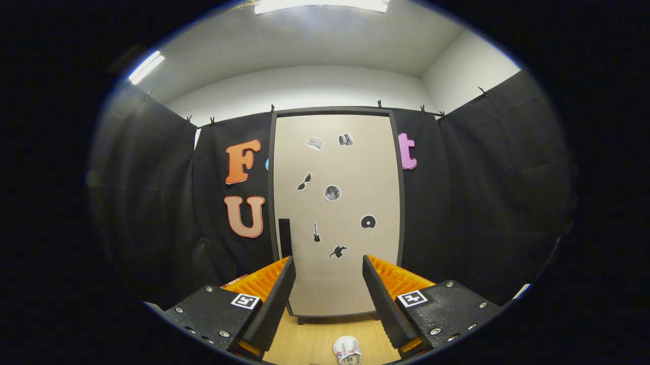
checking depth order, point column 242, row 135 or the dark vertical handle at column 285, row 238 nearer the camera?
the dark vertical handle at column 285, row 238
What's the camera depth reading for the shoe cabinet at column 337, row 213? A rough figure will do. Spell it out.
forty-three centimetres
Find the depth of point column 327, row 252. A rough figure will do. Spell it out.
forty-two centimetres
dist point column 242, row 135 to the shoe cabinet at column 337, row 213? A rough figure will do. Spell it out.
ninety-nine centimetres
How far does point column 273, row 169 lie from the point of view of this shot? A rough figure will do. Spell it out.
forty-four centimetres
